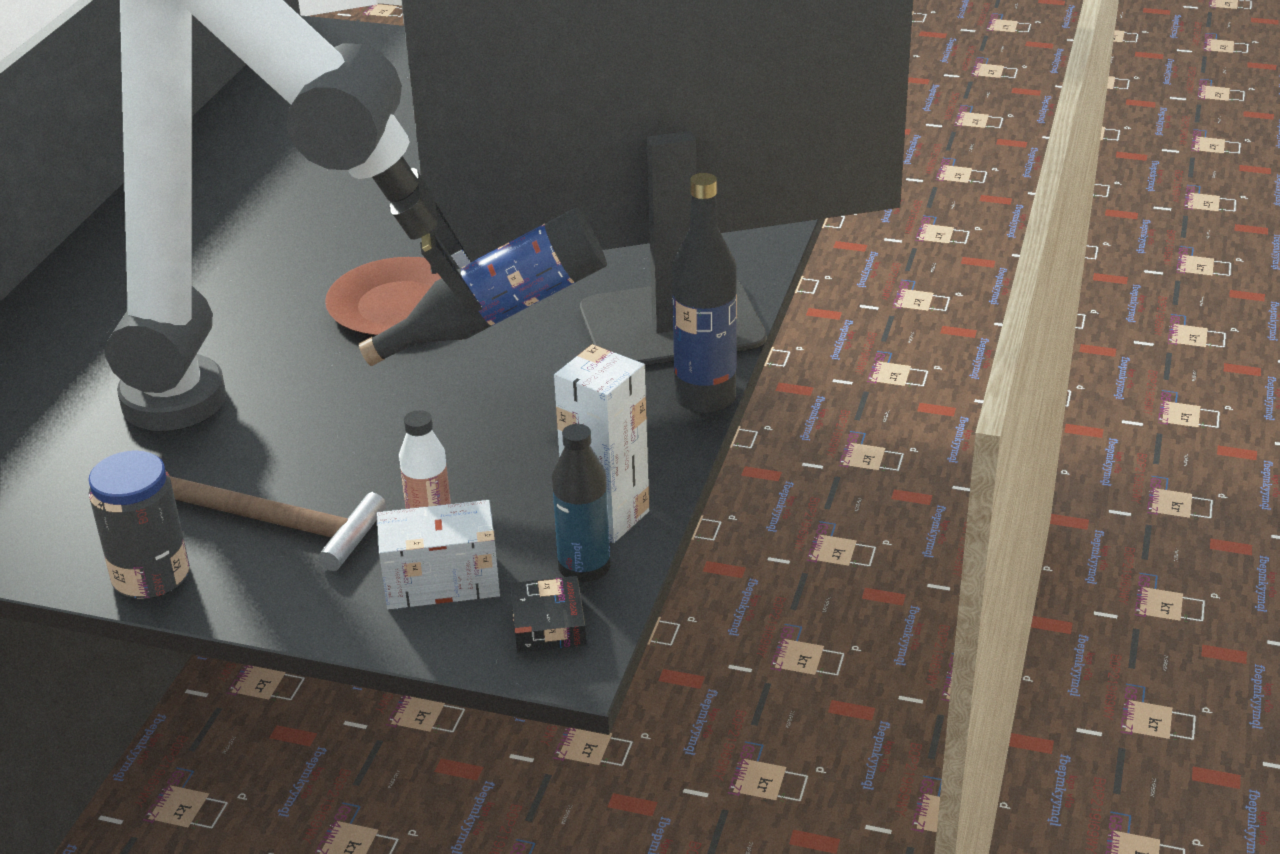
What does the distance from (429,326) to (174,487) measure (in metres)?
0.347

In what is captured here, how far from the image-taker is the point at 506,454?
2.232 metres

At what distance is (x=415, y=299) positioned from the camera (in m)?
2.507

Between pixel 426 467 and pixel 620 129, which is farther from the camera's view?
pixel 620 129

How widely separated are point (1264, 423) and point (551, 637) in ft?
7.205

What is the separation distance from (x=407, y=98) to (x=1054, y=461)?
1227 mm

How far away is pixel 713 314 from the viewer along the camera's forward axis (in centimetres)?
220.6

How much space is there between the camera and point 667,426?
7.440 ft

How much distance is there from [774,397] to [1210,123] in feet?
5.321

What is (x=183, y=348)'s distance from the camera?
2.231m

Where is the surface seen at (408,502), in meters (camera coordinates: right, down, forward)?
(-0.256, 0.083, 2.075)

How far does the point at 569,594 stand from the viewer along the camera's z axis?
78.05 inches

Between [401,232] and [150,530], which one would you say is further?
[401,232]

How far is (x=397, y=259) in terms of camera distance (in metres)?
2.567

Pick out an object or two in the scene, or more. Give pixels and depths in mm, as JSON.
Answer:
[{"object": "jar", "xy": [138, 524], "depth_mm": 1974}, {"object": "monitor", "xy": [654, 122], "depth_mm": 2266}]

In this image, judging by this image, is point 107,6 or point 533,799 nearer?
point 107,6

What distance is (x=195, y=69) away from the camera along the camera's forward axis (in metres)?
2.956

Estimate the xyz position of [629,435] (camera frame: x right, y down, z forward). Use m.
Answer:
(-0.011, 0.009, 2.041)
